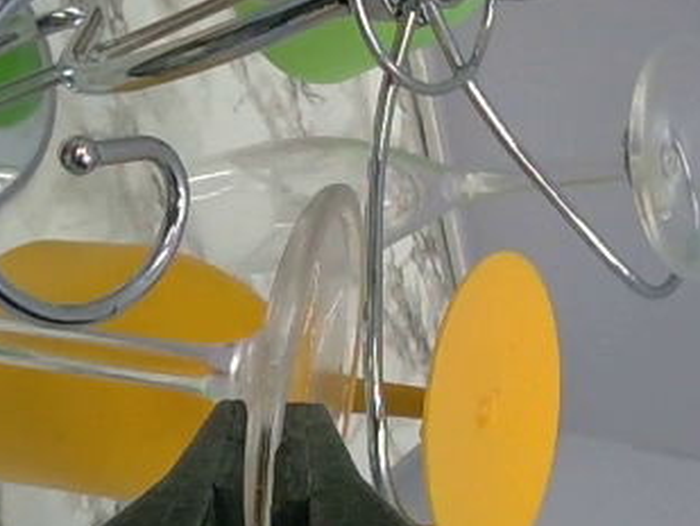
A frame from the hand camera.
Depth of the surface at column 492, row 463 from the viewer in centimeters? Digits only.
21.2
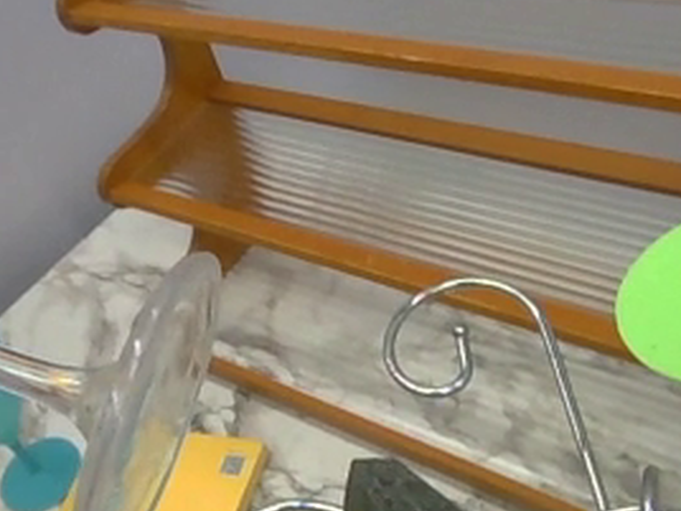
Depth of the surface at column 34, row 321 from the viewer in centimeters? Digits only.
93.6
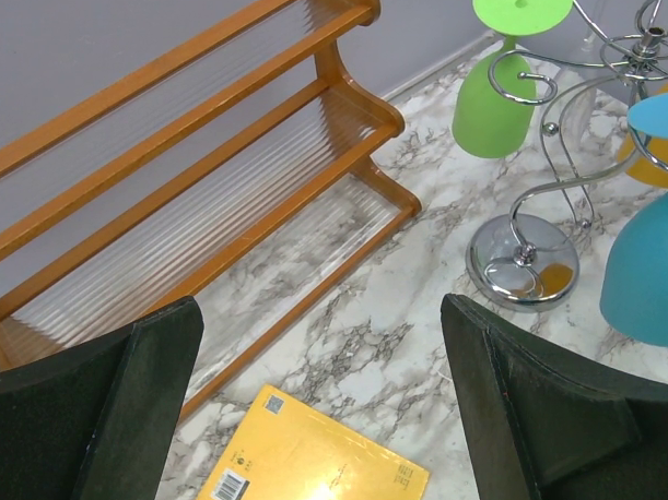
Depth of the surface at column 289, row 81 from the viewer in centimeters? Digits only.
58.9
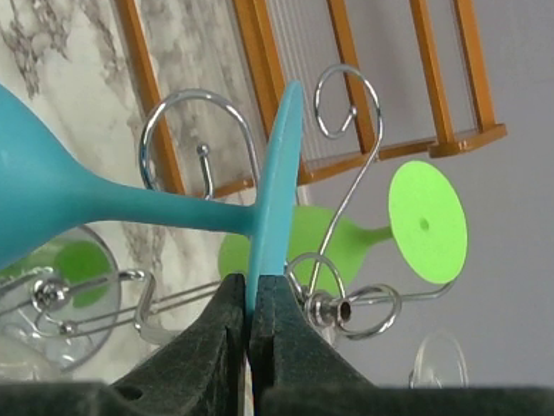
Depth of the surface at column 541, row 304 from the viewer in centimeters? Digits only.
59.7
